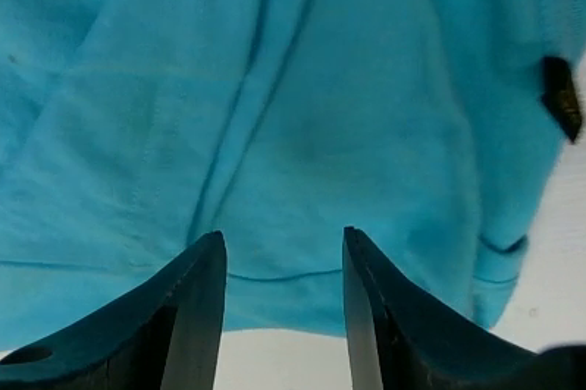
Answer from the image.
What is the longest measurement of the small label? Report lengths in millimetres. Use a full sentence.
Taking its longest dimension, the small label measures about 23 millimeters.
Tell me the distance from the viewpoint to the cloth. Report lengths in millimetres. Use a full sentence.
The estimated depth of the cloth from the camera is 162 millimeters.
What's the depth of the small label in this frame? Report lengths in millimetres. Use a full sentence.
The small label appears at a camera distance of 148 millimeters.
